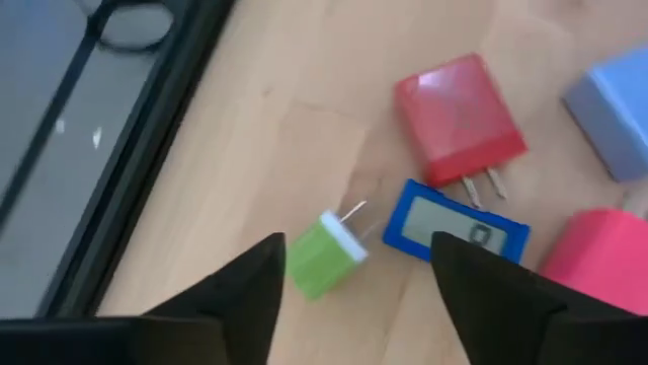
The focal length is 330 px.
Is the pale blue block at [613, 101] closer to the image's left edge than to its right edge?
No
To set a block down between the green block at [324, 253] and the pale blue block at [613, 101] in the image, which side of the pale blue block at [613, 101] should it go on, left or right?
Left
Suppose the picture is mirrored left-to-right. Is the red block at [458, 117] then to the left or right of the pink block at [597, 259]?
Right
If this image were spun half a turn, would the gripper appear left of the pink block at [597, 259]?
No
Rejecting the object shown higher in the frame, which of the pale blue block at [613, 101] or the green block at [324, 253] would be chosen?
The green block
